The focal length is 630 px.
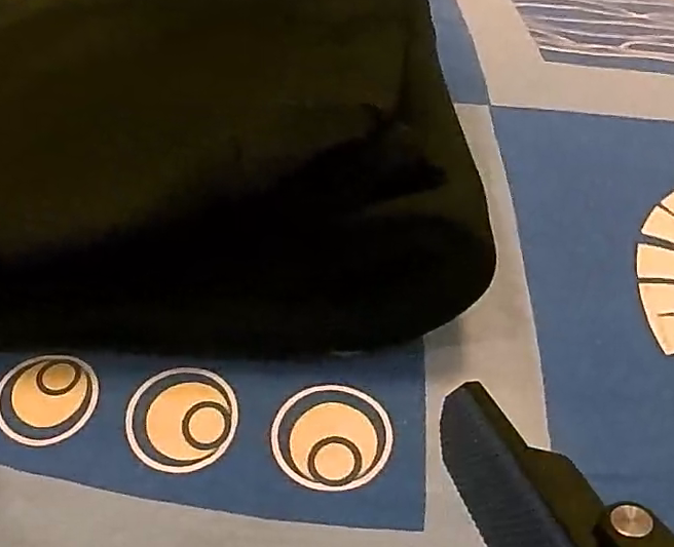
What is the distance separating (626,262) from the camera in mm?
232

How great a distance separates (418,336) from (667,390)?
91 mm

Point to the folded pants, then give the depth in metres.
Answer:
[127,162], 0.188 metres

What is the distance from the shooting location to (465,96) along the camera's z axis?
0.993 ft

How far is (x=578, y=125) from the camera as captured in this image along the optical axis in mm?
290

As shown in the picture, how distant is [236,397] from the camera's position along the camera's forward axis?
0.192 meters

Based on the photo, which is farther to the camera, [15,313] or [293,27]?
[293,27]

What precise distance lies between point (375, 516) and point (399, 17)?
17.8 centimetres

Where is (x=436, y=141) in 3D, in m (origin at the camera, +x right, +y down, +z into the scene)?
(0.032, -0.041, 0.196)

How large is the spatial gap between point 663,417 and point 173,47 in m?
0.222

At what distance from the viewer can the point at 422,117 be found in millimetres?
201

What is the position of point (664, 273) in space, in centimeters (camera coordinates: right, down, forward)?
(13.1, 0.3, 22.8)

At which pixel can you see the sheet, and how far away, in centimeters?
[672, 70], 32.9 centimeters

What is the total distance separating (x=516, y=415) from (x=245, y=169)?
111mm

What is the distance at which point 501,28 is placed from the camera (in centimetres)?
35.3

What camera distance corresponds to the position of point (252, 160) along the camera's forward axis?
175 mm

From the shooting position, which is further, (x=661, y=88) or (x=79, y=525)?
(x=661, y=88)

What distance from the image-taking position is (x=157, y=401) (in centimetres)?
18.9
